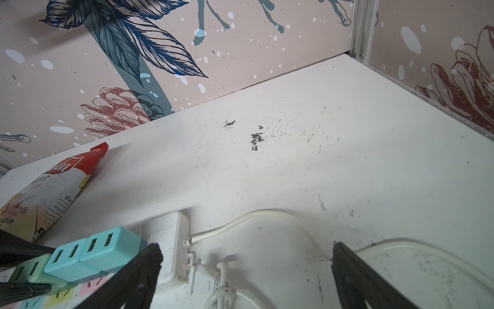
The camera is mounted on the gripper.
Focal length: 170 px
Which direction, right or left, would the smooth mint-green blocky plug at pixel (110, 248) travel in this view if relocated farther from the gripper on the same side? Left.
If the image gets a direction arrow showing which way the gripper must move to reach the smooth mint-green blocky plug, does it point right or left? Left.
